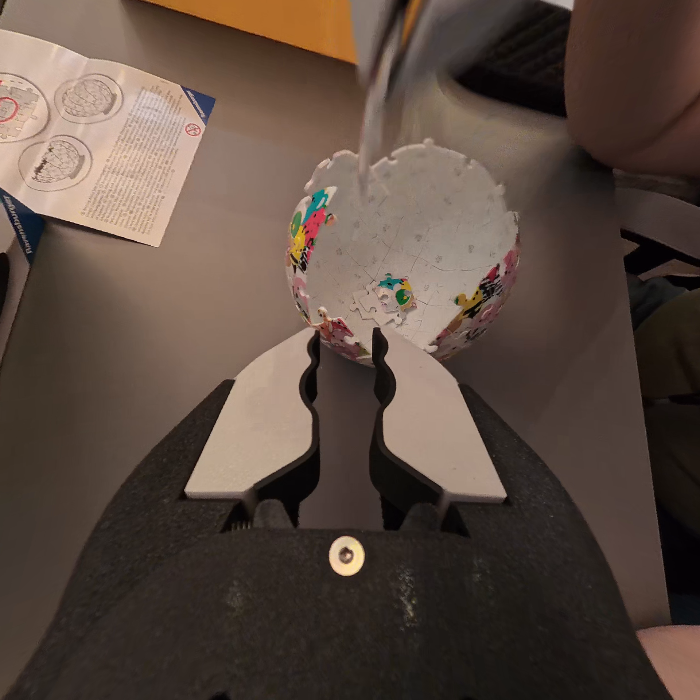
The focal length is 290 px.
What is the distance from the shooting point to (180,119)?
24.9 centimetres

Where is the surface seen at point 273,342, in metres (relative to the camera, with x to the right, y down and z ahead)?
(-0.059, -0.006, 0.225)

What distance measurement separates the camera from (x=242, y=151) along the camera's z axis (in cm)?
25.2

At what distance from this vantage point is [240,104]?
0.854 ft

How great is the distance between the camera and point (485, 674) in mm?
38

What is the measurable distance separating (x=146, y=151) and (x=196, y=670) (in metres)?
0.32

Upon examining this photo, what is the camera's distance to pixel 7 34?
23.8 centimetres

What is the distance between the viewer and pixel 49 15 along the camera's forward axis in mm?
249

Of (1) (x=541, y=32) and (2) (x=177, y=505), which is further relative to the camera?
(1) (x=541, y=32)

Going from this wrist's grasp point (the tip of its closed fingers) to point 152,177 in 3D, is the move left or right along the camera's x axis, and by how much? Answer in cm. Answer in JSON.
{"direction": "left", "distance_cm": 15.7}

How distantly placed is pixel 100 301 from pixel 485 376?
301 mm

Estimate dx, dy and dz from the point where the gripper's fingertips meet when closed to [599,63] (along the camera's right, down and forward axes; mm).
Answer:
(195, -214, 84)

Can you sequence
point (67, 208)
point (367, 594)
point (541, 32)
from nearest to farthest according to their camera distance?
point (367, 594), point (67, 208), point (541, 32)

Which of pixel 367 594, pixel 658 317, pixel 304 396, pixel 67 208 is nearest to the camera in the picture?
pixel 367 594

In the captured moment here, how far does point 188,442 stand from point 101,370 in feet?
0.61

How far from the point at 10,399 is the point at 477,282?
30.0 centimetres

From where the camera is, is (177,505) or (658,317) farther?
(658,317)

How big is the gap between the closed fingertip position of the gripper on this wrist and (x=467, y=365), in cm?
14.4

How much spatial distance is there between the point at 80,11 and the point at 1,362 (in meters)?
0.31

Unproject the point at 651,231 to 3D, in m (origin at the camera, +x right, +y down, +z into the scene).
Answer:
(0.456, -0.179, 0.444)

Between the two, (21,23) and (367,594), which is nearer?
(367,594)

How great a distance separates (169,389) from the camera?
207 mm

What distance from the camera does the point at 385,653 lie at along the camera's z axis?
0.04 metres

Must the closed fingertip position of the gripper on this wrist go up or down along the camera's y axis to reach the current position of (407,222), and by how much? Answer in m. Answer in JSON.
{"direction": "up", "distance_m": 0.066}

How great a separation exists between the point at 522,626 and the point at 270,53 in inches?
16.03

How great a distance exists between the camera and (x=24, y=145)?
223 millimetres

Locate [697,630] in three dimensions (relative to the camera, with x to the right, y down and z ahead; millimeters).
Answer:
(238, 192, 201)
